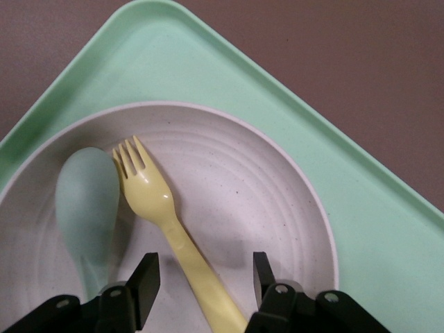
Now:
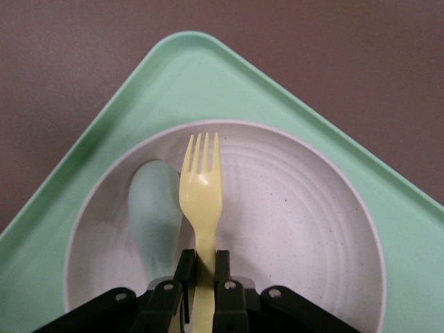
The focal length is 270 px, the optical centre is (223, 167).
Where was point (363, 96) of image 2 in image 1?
[330, 84]
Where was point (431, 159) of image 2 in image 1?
[397, 152]
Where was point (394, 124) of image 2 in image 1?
[361, 115]
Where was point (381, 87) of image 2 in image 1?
[349, 76]
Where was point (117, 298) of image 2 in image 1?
on the gripper
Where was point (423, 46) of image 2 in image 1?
[392, 36]
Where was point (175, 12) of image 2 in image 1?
out of view
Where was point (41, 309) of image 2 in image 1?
out of view
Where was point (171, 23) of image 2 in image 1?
out of view
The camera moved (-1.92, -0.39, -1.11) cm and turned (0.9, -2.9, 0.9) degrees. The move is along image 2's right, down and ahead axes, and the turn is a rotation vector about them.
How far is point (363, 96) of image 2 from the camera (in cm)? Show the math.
Match in image 1: (330, 84)
Lens distortion: small
With the camera's turn undone = (330, 84) rotated by (-0.9, 2.9, -0.9) degrees = (344, 85)
Parallax in x = 344 − 363 = -19 px
Pixels from centre = 344 − 223 = 121 px
Depth = (focal length × move right − pixels from centre × move ahead) / parallax = (270 × (-1.92) − 121 × (-1.11)) / (-19) = (-518.4 − (-134.31)) / (-19) = -384.09 / (-19) = 20.2 cm
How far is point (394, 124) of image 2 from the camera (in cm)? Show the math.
Match in image 1: (361, 115)
Lens distortion: small
With the camera's turn undone = (361, 115) rotated by (-0.9, 2.9, -0.9) degrees = (377, 116)
Parallax in x = 377 − 394 = -17 px
Pixels from centre = 377 − 223 = 154 px
Depth = (focal length × move right − pixels from centre × move ahead) / parallax = (270 × (-1.92) − 154 × (-1.11)) / (-17) = (-518.4 − (-170.94)) / (-17) = -347.46 / (-17) = 20.4 cm
